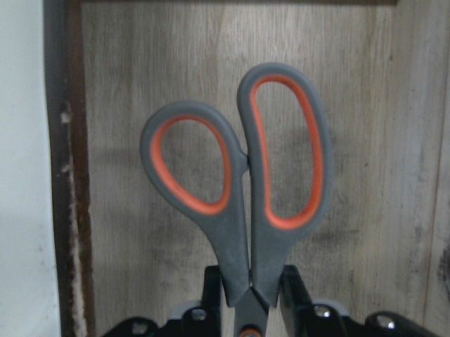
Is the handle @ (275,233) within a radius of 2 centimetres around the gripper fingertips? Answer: No
